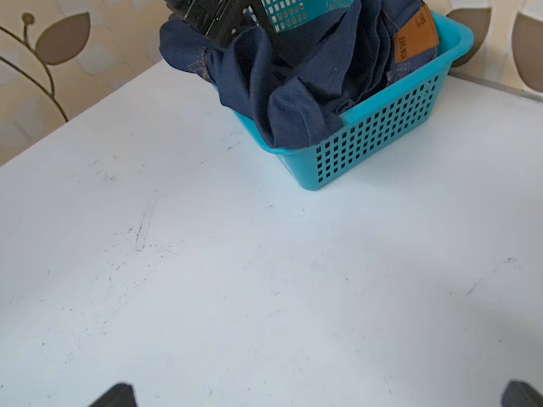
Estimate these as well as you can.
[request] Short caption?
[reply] Dark blue denim in a turquoise basket
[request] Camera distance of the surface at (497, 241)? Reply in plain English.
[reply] That's 33.5 cm.
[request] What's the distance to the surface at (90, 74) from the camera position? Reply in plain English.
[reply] Its depth is about 76.4 cm.
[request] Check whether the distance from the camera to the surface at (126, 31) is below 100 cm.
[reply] yes
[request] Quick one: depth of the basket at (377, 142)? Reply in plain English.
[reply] It's about 42.6 cm away.
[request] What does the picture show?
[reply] A turquoise plastic basket holding dark blue denim sits on a scuffed white surface beside a wall with a leaf pattern, with a black gripper-like device at the top.
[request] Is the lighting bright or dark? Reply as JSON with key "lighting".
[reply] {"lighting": "bright"}
